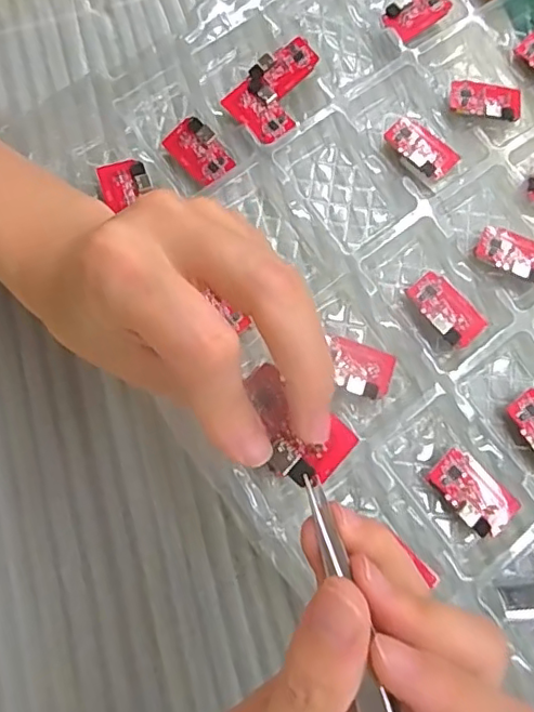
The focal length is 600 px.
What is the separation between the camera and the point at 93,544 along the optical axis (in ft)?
0.909

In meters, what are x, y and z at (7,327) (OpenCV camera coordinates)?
(-0.116, -0.016, 0.283)

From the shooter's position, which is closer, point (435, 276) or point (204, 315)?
point (204, 315)

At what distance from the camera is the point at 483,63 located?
299 millimetres

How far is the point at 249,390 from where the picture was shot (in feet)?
0.581

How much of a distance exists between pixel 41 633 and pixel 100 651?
0.084 feet

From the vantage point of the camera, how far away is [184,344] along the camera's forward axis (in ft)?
0.491

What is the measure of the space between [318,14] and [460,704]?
11.46 inches

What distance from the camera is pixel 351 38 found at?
288 millimetres

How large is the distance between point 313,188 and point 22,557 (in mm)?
207

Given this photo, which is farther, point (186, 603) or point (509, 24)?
point (509, 24)

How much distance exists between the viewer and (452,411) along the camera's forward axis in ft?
0.888

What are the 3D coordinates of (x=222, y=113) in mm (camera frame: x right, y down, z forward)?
(-21, -122, 286)

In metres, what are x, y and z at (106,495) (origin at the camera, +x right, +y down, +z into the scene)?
(-0.067, 0.056, 0.278)

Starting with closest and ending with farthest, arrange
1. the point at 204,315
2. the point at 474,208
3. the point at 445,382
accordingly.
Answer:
the point at 204,315, the point at 445,382, the point at 474,208

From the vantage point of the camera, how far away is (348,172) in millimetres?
287

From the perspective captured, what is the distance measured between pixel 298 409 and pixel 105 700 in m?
0.172

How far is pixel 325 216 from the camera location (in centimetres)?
28.5

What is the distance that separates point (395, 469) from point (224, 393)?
0.443 ft

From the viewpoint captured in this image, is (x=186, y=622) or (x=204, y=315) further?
(x=186, y=622)

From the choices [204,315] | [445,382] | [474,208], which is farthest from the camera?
[474,208]

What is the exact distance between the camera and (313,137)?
285mm

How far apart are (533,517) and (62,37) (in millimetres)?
319
